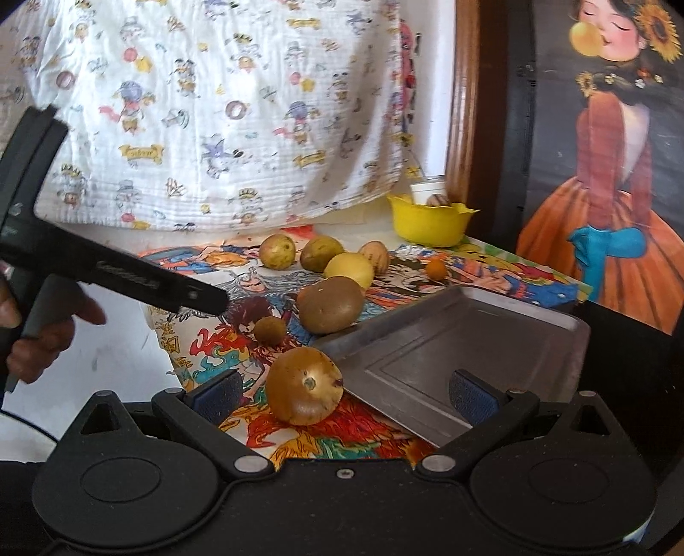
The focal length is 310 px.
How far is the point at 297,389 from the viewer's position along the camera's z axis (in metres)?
0.18

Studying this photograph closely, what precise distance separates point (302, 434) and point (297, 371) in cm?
3.8

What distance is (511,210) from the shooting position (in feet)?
2.90

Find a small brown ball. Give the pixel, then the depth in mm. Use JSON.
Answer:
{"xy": [269, 329], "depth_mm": 272}

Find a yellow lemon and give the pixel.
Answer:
(349, 269)

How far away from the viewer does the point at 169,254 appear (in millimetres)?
456

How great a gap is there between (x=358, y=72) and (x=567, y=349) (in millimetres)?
624

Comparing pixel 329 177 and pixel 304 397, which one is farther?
pixel 329 177

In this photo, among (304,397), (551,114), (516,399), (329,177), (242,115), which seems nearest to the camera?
(516,399)

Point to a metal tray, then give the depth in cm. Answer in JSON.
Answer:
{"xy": [462, 338], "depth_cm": 31.6}

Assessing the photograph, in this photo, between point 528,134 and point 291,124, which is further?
point 528,134

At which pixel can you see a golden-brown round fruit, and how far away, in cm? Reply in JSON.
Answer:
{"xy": [305, 386], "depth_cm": 18.0}

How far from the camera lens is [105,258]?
12.2 centimetres

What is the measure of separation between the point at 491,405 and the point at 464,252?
0.67 m

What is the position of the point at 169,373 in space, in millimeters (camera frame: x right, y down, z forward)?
(-132, 59, 211)

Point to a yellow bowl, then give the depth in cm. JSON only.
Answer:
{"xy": [430, 223], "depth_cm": 65.2}

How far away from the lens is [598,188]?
657 millimetres

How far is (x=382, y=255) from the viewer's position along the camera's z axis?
46.9cm

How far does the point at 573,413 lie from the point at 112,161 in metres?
0.55

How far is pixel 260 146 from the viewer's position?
0.49 m

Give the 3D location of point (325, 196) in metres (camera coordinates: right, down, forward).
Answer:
(-0.039, -0.204, 0.640)

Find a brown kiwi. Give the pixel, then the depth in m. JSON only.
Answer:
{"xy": [331, 304], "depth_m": 0.279}

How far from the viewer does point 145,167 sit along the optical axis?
389 millimetres
